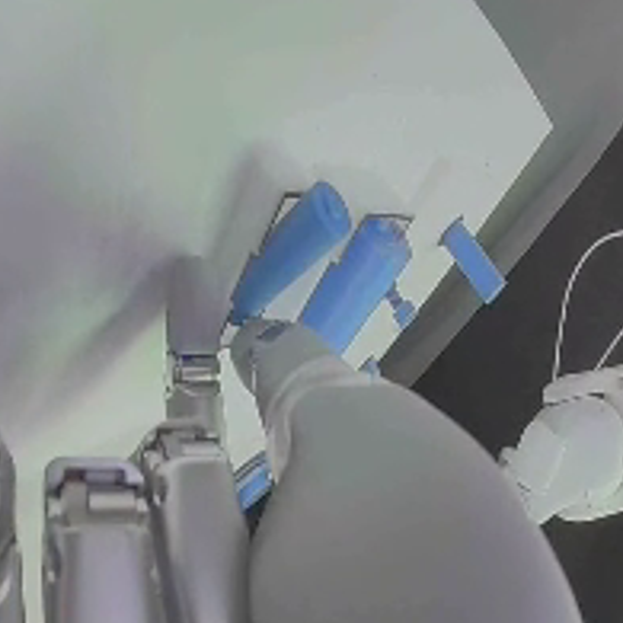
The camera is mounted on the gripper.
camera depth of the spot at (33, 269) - 87 millimeters
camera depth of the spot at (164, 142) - 94 millimeters
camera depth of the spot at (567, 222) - 667 millimeters
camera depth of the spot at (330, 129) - 134 millimeters
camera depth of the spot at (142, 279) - 117 millimeters
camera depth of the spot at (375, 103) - 141 millimeters
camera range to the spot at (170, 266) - 122 millimeters
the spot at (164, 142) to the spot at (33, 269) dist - 39 millimeters
